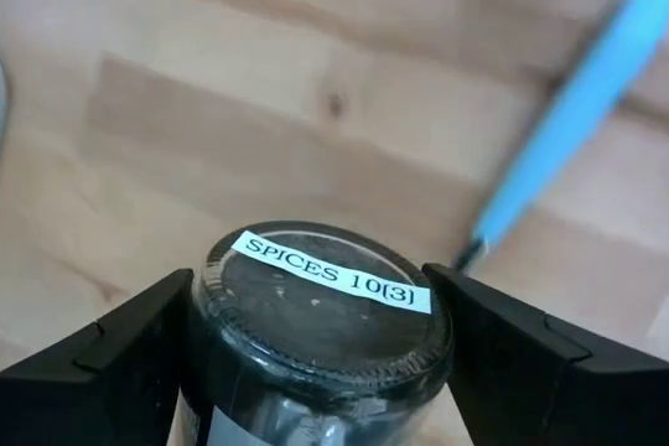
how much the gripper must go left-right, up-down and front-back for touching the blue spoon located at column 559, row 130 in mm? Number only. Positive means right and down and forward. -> [78, -39, 33]
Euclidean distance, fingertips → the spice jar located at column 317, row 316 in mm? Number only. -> 31
